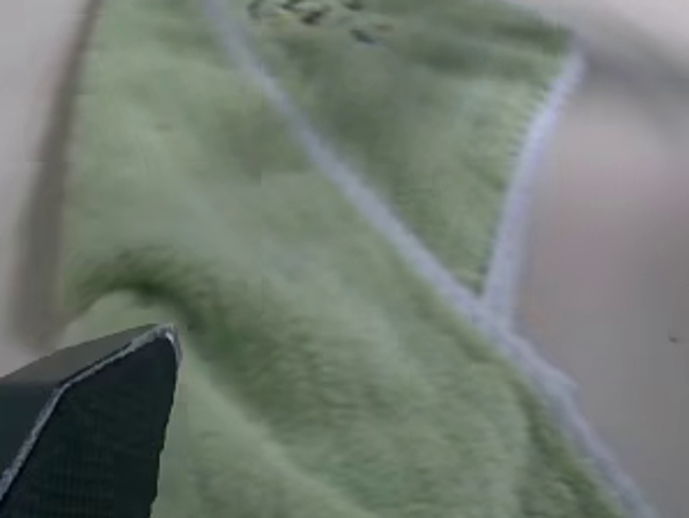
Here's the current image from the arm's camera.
1. Looking at this photo, what's the depth of pixel (x=551, y=354)?
About 25.8 centimeters.
2. Please give distance of the towel located at (x=361, y=479) from pixel (x=146, y=276).
About 7.7 centimeters.
3. Pixel (x=579, y=86) is how far from the camera?
About 38.9 centimeters.
